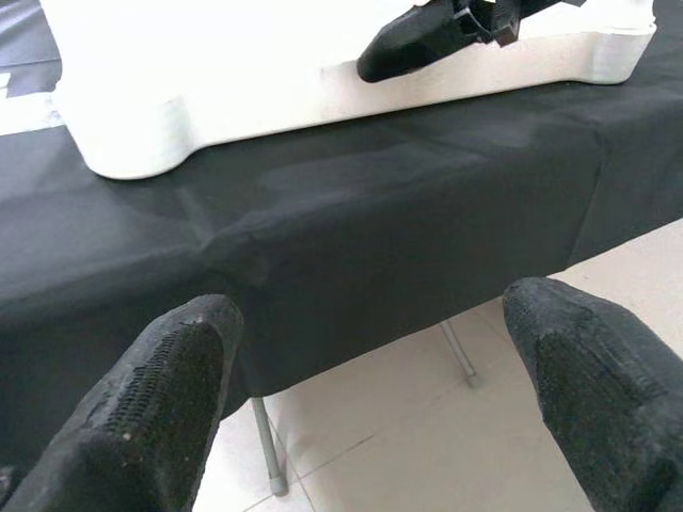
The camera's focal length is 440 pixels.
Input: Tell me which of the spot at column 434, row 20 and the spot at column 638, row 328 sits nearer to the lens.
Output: the spot at column 638, row 328
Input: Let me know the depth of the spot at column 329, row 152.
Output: 25.2cm
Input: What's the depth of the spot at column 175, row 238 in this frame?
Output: 19.9cm
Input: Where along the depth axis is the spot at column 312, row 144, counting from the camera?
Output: 25.7cm
